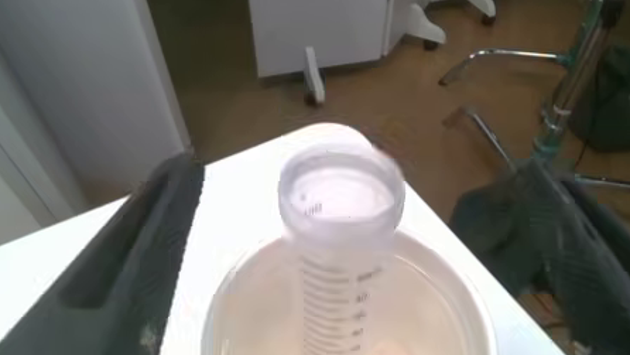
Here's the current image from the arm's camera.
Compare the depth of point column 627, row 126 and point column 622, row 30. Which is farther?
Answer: point column 622, row 30
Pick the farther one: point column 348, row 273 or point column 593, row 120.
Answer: point column 593, row 120
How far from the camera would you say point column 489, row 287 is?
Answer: 22.0 centimeters
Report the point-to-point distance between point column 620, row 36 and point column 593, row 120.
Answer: 64.1 centimeters
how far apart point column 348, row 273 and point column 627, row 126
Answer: 130.0 centimeters
